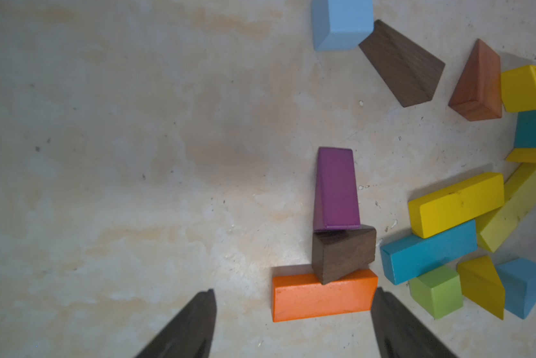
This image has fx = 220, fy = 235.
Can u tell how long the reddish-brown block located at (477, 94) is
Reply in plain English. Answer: Judging from the image, the reddish-brown block located at (477, 94) is about 5.9 centimetres long.
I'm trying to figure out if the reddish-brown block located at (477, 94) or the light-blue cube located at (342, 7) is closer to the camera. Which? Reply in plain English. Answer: Between the light-blue cube located at (342, 7) and the reddish-brown block located at (477, 94), the nearer to the camera turns out to be the light-blue cube.
